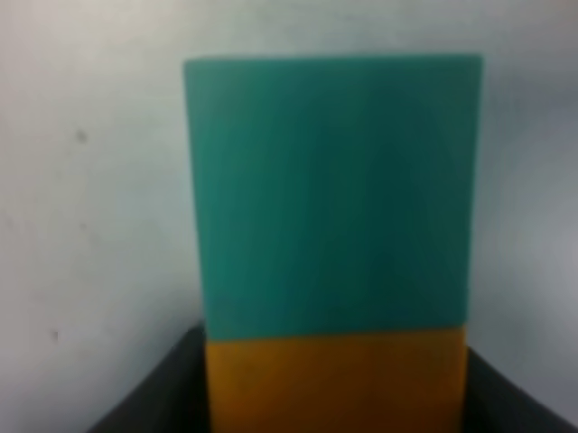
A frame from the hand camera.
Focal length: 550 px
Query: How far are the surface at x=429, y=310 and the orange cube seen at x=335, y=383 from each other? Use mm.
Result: 21 mm
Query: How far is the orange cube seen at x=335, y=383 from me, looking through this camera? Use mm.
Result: 96 mm
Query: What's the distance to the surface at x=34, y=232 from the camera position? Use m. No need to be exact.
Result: 0.12 m
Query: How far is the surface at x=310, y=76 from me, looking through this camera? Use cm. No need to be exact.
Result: 8 cm
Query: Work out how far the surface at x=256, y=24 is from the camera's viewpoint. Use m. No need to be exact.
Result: 0.11 m
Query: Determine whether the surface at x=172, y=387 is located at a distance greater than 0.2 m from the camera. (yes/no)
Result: no
